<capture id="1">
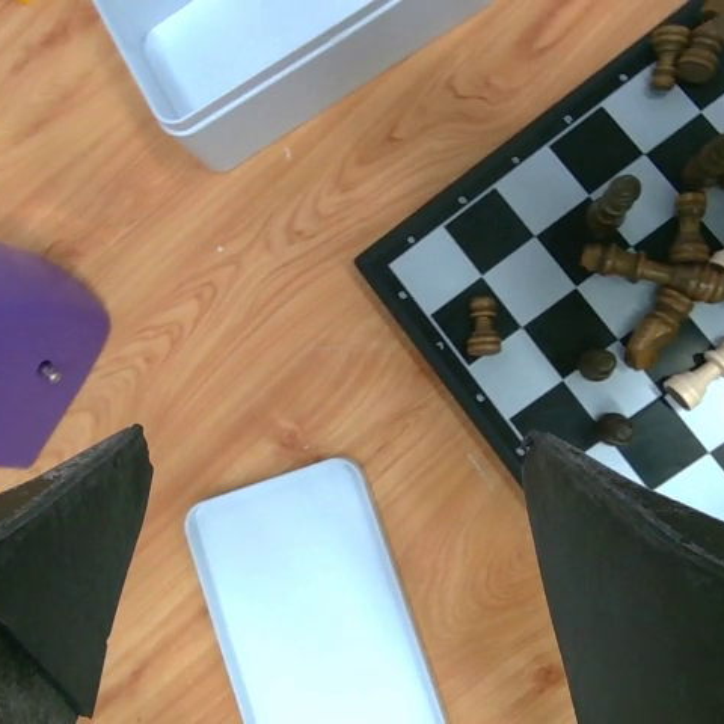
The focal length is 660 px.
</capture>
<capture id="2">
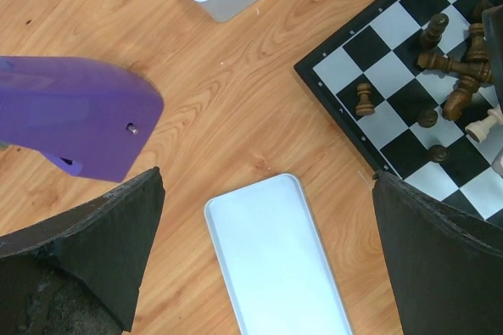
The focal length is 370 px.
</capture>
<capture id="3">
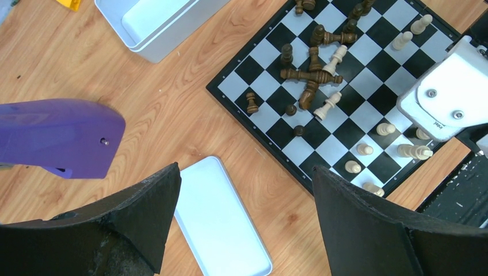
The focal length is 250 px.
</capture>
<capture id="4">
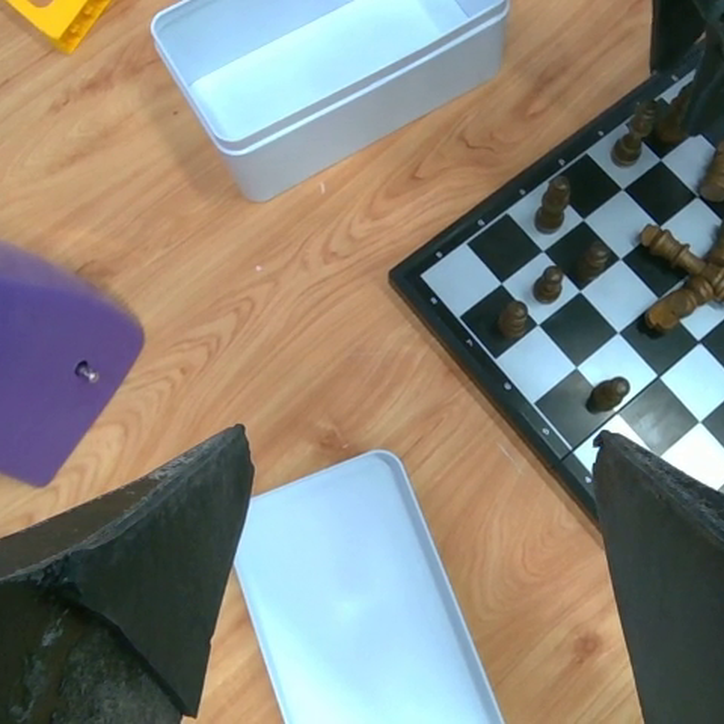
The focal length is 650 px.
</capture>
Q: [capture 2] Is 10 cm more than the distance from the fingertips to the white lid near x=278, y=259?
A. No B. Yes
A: A
